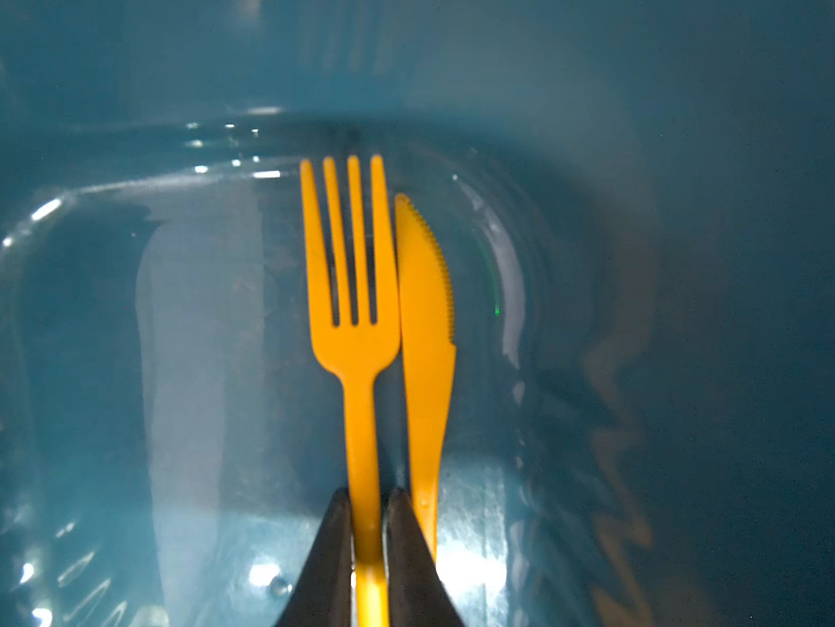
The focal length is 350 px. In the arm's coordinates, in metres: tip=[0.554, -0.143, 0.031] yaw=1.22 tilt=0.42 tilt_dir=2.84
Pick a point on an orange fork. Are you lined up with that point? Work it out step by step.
Orange fork: pixel (354, 348)
Where the gripper would land: (369, 513)
Error right in the picture ≈ -0.004 m
Error up in the picture ≈ 0.042 m
Picture right, in the arm's axes = (cos(yaw), sin(yaw)) = (cos(1.22), sin(1.22)) = (0.344, 0.939)
Picture up, in the arm's axes = (-sin(yaw), cos(yaw)) = (-0.939, 0.344)
Move = error right × picture right + error up × picture up = -0.004 × (0.344, 0.939) + 0.042 × (-0.939, 0.344) = (-0.041, 0.011) m
Target = tip + move = (0.554, -0.143) + (-0.041, 0.011) = (0.513, -0.132) m
Distance to move = √((-0.041)² + 0.011²) = 0.042 m
Lined up (within 0.02 m)? 0.042 ≥ 0.02, so no
